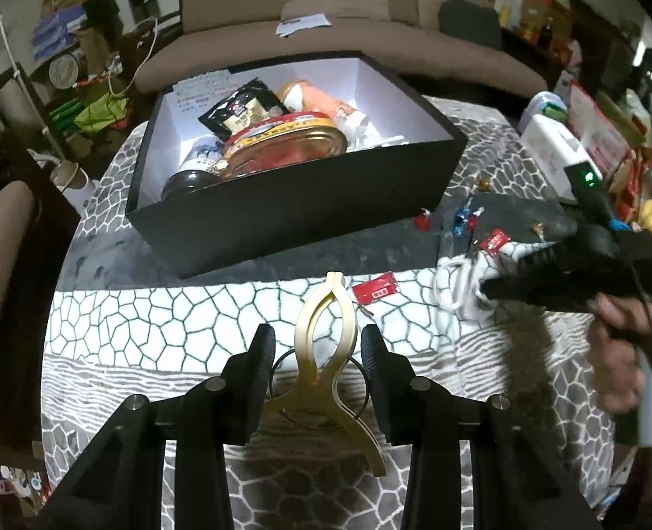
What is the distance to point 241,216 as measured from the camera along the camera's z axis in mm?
231

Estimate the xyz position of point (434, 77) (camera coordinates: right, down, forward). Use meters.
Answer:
(0.431, -0.730, 0.834)

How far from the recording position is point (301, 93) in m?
0.35

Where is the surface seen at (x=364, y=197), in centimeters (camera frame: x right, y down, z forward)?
(3.8, -6.7, 26.6)

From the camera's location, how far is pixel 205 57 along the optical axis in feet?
2.32

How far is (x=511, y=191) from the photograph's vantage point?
37.3 cm

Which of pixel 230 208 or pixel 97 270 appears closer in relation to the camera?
pixel 230 208

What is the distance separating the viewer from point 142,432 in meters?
0.05

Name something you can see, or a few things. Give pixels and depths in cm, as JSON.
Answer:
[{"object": "red candy", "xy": [422, 222], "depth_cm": 32.0}, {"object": "black box", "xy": [296, 224], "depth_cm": 26.8}, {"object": "sofa", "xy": [363, 41], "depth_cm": 73.8}, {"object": "gold clip", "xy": [319, 398], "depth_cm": 10.7}, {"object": "white scissors", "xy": [453, 282], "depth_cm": 28.9}]

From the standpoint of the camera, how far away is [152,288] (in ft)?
0.90

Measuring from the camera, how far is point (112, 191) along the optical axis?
1.154 ft

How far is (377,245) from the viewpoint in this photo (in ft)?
1.01

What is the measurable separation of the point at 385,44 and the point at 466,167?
2.401 feet

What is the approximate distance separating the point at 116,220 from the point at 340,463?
42.6cm

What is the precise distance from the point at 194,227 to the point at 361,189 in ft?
0.52

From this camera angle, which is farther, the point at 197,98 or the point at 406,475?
the point at 197,98

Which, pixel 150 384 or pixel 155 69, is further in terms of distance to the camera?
pixel 155 69

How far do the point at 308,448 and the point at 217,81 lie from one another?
492 millimetres
